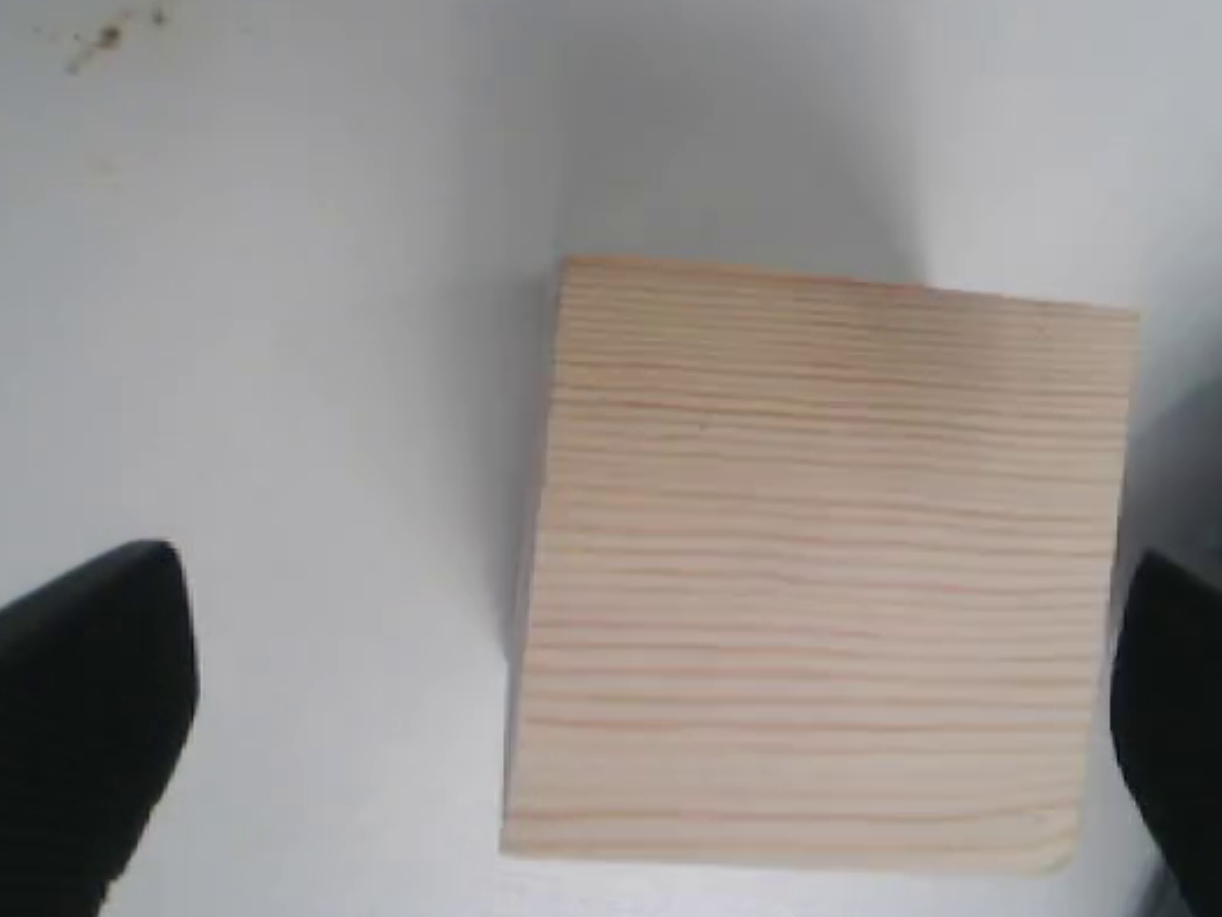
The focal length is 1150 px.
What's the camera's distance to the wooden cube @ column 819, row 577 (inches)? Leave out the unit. 5.9
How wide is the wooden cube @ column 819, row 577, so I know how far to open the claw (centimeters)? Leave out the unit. 7.6
